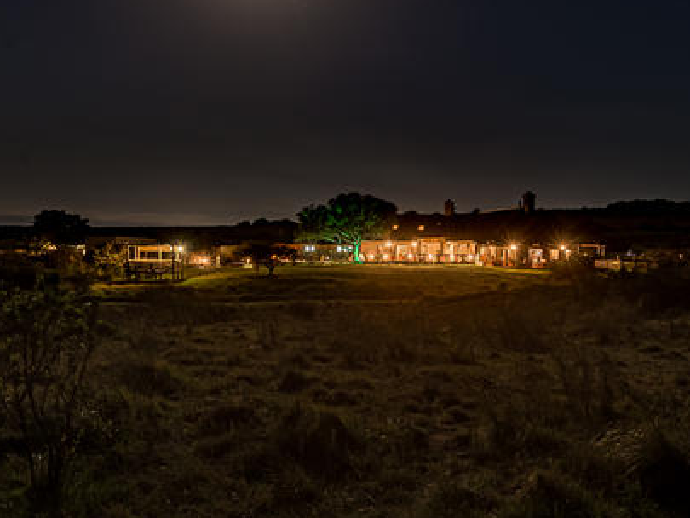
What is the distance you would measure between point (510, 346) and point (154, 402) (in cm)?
886

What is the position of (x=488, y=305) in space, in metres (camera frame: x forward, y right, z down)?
(23.35, 5.51, 1.82)

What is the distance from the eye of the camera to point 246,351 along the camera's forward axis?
49.1ft

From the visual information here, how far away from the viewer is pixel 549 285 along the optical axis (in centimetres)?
3154

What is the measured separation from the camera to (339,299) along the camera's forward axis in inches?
1272

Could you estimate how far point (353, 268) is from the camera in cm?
4935

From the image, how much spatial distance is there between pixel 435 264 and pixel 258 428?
50.8 meters

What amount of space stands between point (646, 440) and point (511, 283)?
3353cm

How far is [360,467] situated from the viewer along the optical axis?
6993 millimetres

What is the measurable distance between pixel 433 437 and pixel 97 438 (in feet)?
14.1

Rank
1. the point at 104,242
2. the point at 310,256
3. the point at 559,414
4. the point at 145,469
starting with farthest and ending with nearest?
1. the point at 310,256
2. the point at 104,242
3. the point at 559,414
4. the point at 145,469

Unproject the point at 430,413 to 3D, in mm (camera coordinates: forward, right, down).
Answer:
(9320, 1314, 2379)

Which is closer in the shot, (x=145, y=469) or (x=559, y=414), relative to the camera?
(x=145, y=469)

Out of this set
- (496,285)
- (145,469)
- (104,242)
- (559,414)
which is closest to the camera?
(145,469)

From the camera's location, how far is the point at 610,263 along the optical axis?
51.7 m

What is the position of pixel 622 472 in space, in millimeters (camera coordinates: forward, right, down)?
(6329, 2943, 2270)

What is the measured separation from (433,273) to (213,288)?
57.7 ft

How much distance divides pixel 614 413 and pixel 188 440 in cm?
593

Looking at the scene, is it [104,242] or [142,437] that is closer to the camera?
[142,437]

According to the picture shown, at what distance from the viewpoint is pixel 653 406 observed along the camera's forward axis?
873cm

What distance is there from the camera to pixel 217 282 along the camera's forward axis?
40.2 m

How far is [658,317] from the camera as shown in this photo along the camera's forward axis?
21.1 m

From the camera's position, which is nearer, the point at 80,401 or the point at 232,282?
the point at 80,401
